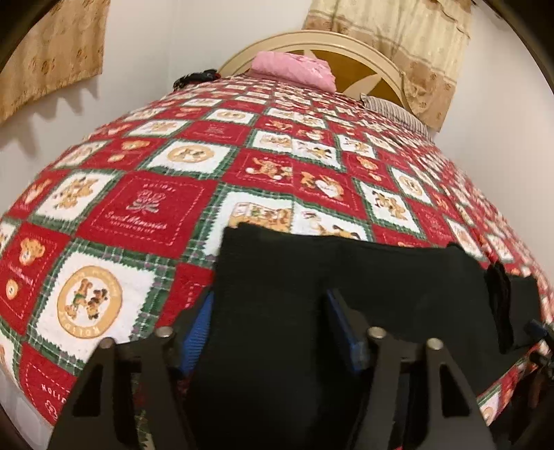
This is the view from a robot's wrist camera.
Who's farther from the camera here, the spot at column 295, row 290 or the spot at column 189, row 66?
spot at column 189, row 66
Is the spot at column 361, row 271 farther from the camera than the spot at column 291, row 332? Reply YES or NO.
YES
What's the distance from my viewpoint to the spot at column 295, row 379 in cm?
7.9
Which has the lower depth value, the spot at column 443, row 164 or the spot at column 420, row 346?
spot at column 420, row 346
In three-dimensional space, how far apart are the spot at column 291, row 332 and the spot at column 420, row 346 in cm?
6.2
